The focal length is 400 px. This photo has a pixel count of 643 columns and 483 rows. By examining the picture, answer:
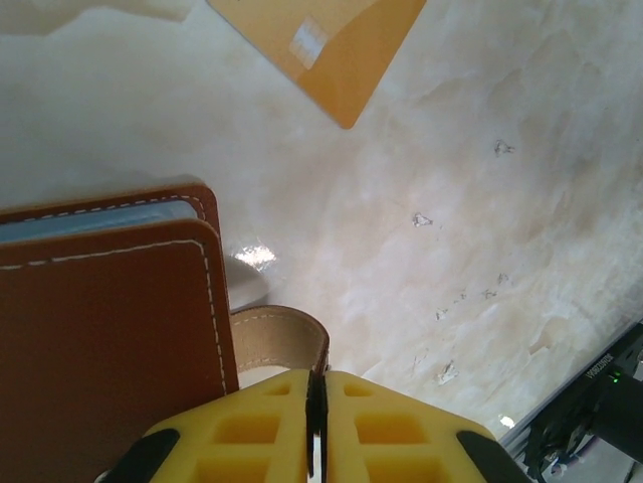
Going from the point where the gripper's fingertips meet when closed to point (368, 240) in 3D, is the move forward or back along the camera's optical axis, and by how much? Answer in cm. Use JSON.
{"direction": "forward", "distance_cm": 4.6}

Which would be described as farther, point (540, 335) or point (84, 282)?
point (540, 335)

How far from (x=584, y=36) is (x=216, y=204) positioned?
18.5 cm

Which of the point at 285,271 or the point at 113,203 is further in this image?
the point at 285,271

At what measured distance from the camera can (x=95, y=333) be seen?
0.214ft

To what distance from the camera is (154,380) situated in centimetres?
7.1

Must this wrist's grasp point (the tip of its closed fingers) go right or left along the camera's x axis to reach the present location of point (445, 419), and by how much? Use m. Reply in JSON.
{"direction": "right", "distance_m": 0.021}

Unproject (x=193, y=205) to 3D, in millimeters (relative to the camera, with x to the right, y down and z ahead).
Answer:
(-30, -10, 96)

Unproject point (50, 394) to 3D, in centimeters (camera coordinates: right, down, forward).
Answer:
(-4.4, 2.5, 6.5)

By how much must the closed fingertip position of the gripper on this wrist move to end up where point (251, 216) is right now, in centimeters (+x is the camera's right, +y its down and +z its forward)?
(-1.9, -4.2, 1.7)

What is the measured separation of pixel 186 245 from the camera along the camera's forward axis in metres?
0.066

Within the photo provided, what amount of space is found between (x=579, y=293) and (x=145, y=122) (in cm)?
29.9

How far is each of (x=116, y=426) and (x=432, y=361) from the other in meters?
0.156

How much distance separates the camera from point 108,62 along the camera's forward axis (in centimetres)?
8.1

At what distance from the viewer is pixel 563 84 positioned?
179mm

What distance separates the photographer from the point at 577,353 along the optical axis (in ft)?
1.046

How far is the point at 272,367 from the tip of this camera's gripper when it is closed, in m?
0.039

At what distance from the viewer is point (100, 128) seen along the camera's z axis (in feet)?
0.275

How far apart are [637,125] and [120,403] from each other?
12.01 inches

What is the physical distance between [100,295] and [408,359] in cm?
14.6

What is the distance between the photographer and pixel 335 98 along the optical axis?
0.114 m

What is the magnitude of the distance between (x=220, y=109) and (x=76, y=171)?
0.116 ft

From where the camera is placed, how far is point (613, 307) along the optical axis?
334 mm

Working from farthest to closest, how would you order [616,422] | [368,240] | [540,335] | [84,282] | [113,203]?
[616,422], [540,335], [368,240], [113,203], [84,282]

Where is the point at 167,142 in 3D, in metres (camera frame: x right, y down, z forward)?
(-0.035, -0.024, 0.092)

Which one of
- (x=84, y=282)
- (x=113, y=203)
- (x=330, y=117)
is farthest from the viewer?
(x=330, y=117)

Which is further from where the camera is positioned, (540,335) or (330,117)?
(540,335)
